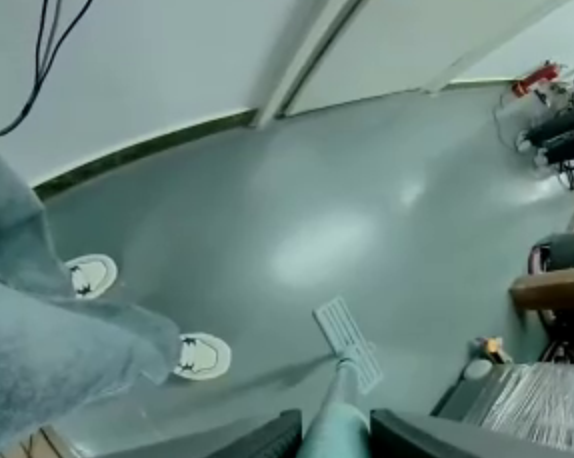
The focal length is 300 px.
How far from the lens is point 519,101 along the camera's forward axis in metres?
2.480

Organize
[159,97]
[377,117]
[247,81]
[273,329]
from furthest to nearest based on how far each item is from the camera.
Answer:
[377,117] > [273,329] > [247,81] > [159,97]

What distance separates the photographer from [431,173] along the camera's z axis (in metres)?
1.594

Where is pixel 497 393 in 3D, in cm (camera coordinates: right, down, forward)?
(90.5, 71.5, 101.6)

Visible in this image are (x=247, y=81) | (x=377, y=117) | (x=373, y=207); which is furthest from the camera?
(x=377, y=117)

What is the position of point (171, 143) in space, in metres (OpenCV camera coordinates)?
(-0.422, -0.312, 1.074)

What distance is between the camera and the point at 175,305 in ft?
3.189

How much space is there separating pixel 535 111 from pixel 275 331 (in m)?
3.611

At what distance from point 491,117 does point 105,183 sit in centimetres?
264.3

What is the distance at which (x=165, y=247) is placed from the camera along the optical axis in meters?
1.013

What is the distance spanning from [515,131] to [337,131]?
79.69 inches

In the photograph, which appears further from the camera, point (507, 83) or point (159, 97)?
point (507, 83)

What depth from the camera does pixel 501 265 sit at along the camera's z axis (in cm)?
164.9

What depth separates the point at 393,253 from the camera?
4.405 ft

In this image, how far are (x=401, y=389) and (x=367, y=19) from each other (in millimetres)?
1432

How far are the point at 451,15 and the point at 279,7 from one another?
0.738 meters

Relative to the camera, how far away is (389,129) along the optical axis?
1.554 m

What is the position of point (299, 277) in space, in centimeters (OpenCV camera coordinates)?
(4.4, 18.4, 114.8)

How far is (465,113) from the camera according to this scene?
6.322 ft

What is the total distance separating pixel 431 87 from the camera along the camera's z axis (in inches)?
67.46

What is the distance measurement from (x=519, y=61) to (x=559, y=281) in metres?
1.729

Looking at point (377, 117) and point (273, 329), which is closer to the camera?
point (273, 329)

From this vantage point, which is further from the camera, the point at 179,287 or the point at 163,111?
the point at 179,287
